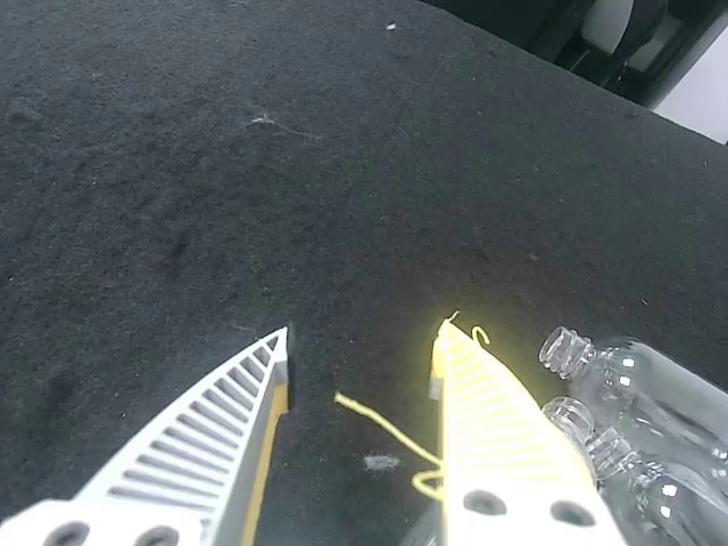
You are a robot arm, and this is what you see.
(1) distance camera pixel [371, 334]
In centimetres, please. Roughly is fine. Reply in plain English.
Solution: From the viewpoint of this photo, pixel [371, 334] is 23 cm away.
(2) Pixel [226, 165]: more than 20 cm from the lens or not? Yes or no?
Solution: yes
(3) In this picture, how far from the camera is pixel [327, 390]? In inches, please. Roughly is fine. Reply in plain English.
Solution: Seen from the camera, pixel [327, 390] lies at a depth of 8 in.
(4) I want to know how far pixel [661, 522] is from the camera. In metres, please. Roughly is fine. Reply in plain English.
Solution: Pixel [661, 522] appears at a camera distance of 0.17 m.
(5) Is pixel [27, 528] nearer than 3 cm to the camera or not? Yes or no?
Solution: no
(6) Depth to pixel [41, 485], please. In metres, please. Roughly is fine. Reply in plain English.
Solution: The z-distance from the camera to pixel [41, 485] is 0.17 m.
